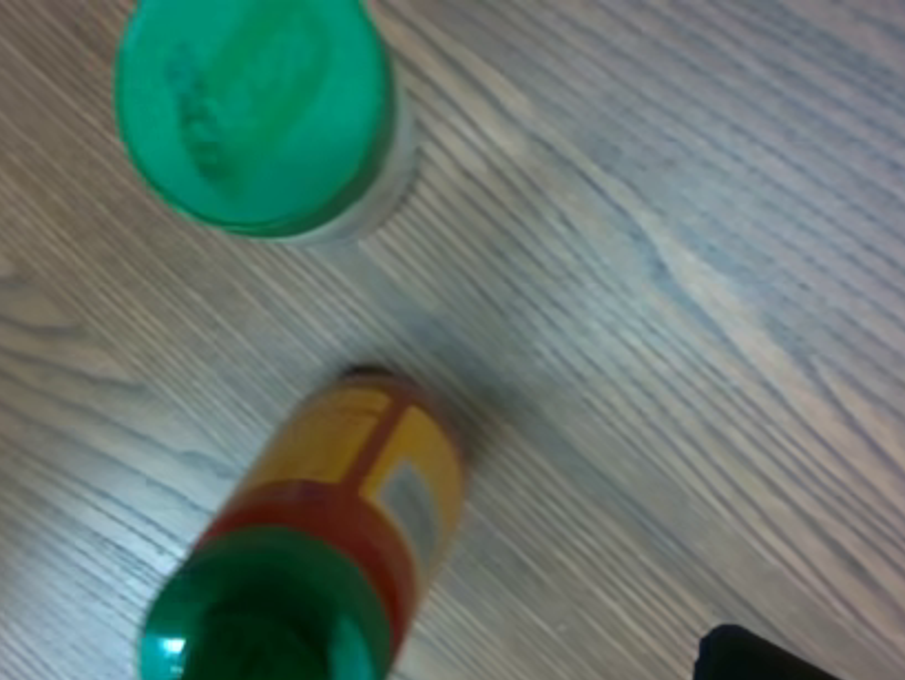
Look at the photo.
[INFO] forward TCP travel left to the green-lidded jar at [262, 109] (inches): 4.2
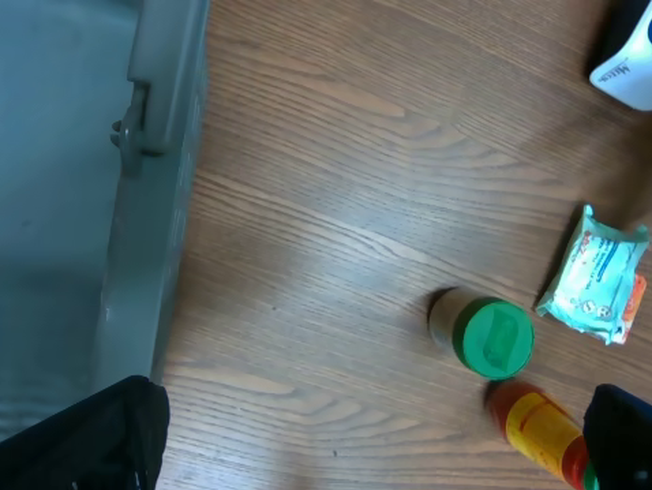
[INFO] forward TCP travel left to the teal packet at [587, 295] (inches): 12.1
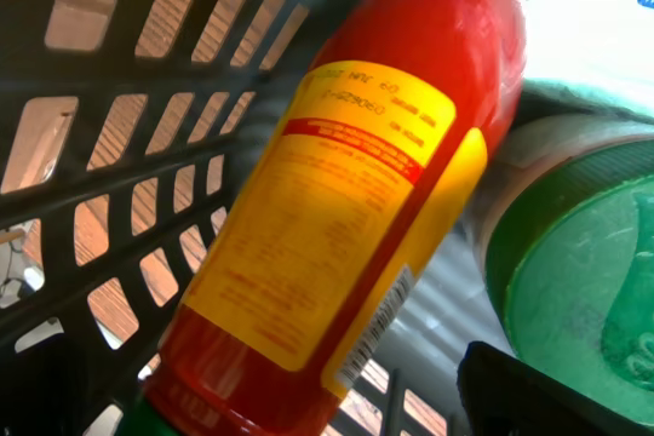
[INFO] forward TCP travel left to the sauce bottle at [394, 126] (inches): 0.4
